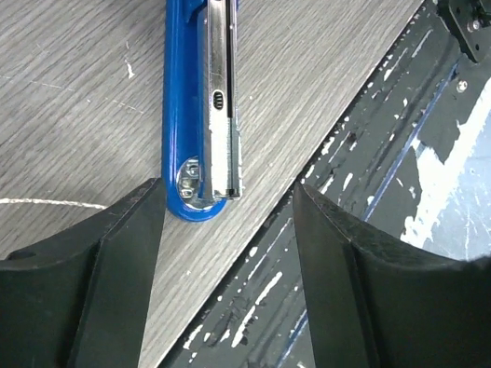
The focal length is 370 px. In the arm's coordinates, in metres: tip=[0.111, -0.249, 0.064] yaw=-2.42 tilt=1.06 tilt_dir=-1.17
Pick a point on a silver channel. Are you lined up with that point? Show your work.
Silver channel: at (221, 168)
Where the gripper would land if lowered vertically: (202, 186)
Offset right in the picture ≈ 0.008 m
Offset up in the picture ≈ 0.009 m
Picture right, in the arm's axes = (cos(yaw), sin(yaw)) = (cos(-2.42), sin(-2.42)) = (-0.751, -0.661)
Picture up, in the arm's axes = (-sin(yaw), cos(yaw)) = (0.661, -0.751)
Move = offset right × picture right + offset up × picture up = 0.008 × (-0.751, -0.661) + 0.009 × (0.661, -0.751) = (0.000, -0.012) m
Goal = tip + move = (0.111, -0.249) + (0.000, -0.012) = (0.111, -0.261) m
Distance to move = √(0.000² + (-0.012)²) = 0.012 m
Lined up (within 0.02 m)? 0.012 < 0.02, so yes
